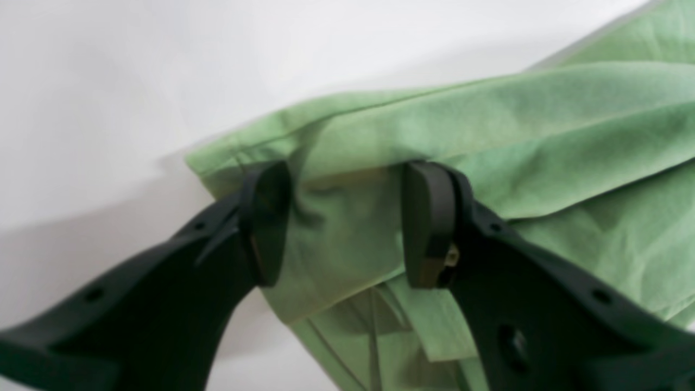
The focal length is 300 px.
> Depth of point (75, 38) from the viewer, in cm? Tell me briefly.
Somewhere near 10.0 cm.
> How far is the t-shirt at pixel (489, 125) from where the picture was taken, in cm? Tell me briefly.
10.8 cm or so.
> Compared with point (524, 369), is point (390, 166) closer to the camera?
Nope.
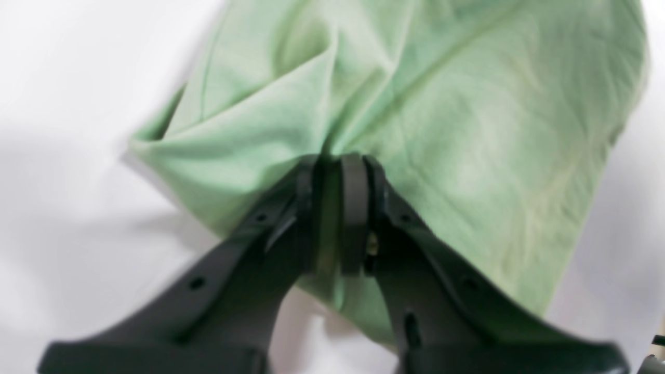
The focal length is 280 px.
> Depth of point (365, 136) from the viewer, in cm? Tell me briefly.
Somewhere near 12.1 cm.
> How far is point (427, 58) from where the picture was taken, in cm? Tell me briefly.
12.8 cm or so.
> Compared with point (372, 131), is point (437, 305) closer to the camera?
Yep.
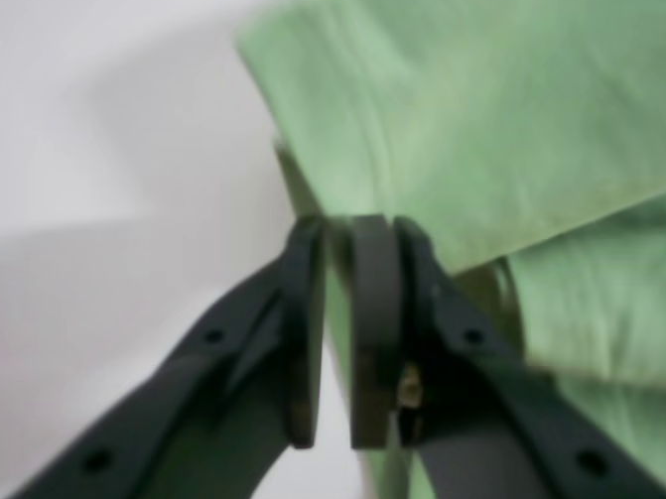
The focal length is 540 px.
> Depth of the t-shirt at pixel (599, 119) from the viewer, in cm? Tell me briefly.
Somewhere near 13.0 cm.
> How far is point (555, 266) from where the picture was taken, in cm? Tell me briefly.
13.2 cm or so.
